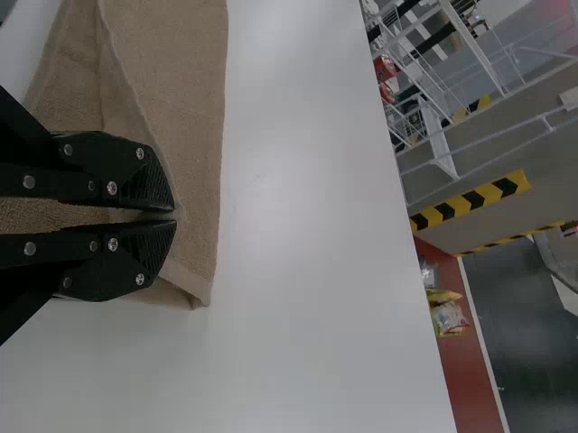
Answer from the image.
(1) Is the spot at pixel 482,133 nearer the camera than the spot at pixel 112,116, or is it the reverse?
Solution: spot at pixel 112,116
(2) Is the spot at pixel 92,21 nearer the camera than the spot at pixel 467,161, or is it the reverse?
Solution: spot at pixel 92,21
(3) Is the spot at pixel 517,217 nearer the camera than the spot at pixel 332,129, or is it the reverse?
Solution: spot at pixel 332,129
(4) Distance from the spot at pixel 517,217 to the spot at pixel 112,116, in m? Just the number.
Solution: 2.68
